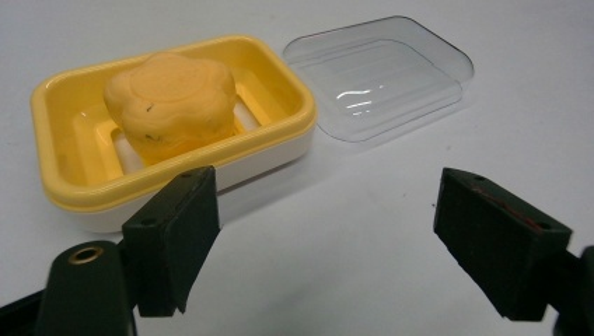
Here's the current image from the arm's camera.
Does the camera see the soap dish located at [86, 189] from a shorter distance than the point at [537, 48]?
Yes

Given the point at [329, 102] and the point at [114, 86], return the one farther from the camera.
Farther: the point at [329, 102]

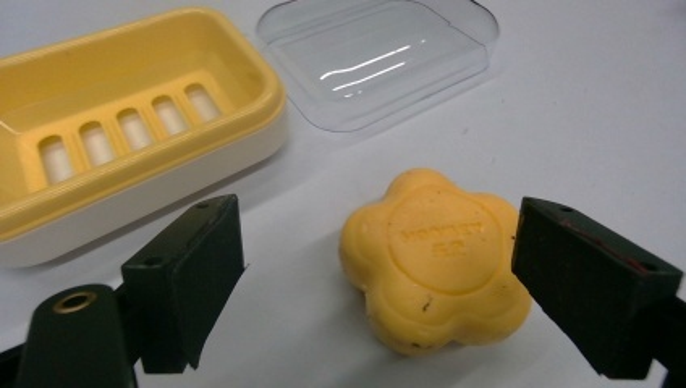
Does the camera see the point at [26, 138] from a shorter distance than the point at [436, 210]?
No

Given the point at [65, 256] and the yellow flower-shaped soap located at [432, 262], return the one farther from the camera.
Farther: the point at [65, 256]

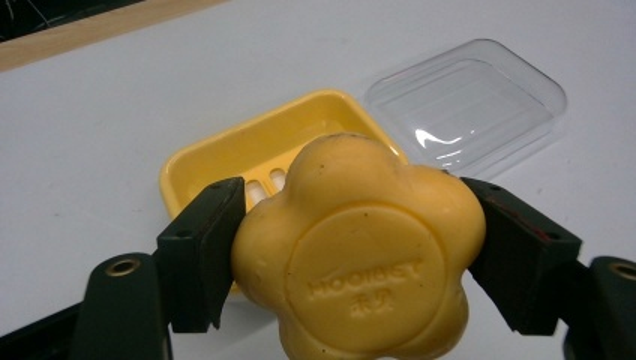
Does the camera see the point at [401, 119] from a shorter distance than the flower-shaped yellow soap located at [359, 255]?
No

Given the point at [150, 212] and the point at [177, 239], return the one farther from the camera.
Farther: the point at [150, 212]

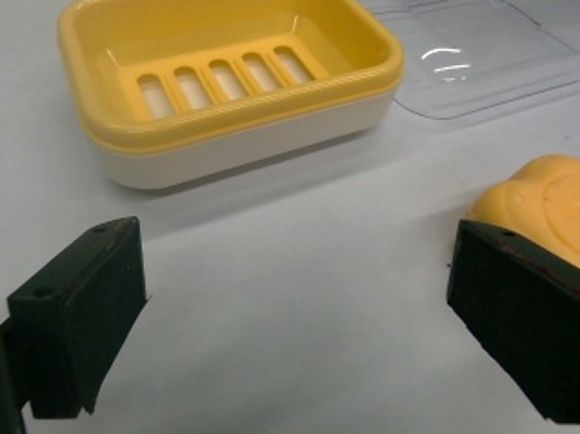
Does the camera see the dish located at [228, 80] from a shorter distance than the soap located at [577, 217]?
No

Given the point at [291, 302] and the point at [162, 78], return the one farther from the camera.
Farther: the point at [162, 78]

